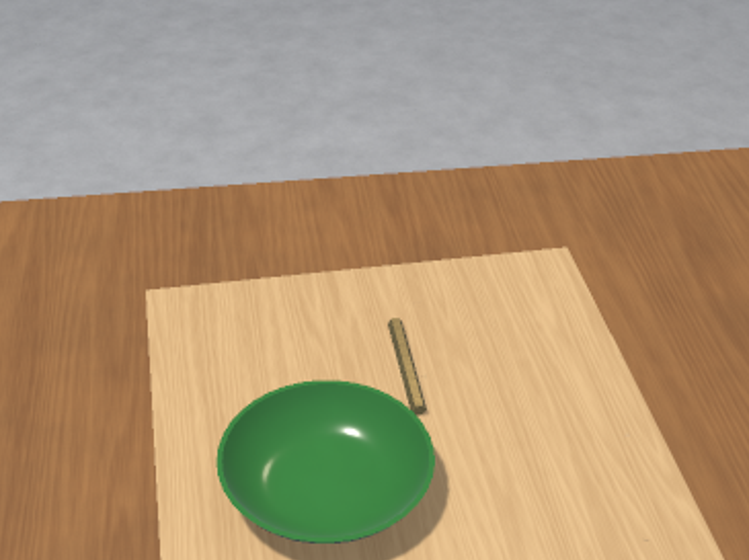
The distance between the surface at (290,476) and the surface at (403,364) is 10.9 cm.
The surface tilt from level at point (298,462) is 0°.
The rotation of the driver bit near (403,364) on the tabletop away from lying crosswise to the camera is 80°.
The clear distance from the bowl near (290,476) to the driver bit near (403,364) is 2.3 cm.
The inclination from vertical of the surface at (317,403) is 41°.
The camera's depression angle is 39°.
